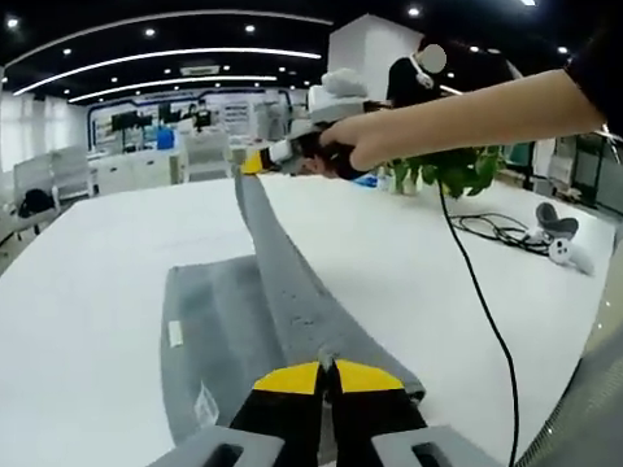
How far back from the lens is the small white label at pixel x=175, y=334? Answer in a sentence.
=> I'd say 11.1 inches.
Distance between the grey towel at pixel x=212, y=324 and the small white label at pixel x=175, y=334 please
Answer in a sentence.
=> They're about 1.9 inches apart.
What's the depth to the green plant at pixel x=458, y=169? Tell me briefly.
=> Somewhere near 26.0 inches.
Which of point x=238, y=296 and the grey towel at pixel x=212, y=324 is the camera farther from? Answer in a sentence.
=> Point x=238, y=296 is further.
Point x=478, y=409 further away than point x=549, y=152?
=> no
How far apart, point to point, are the green plant at pixel x=458, y=169 and point x=478, y=409? Tell me briefly.
=> Roughly 25.0 inches.
From the camera, how far is point x=445, y=127? Tell me briefly.
=> 8.8 inches from the camera.
Depth order question: does point x=313, y=18 come after point x=148, y=387 going away from the camera?
=> yes
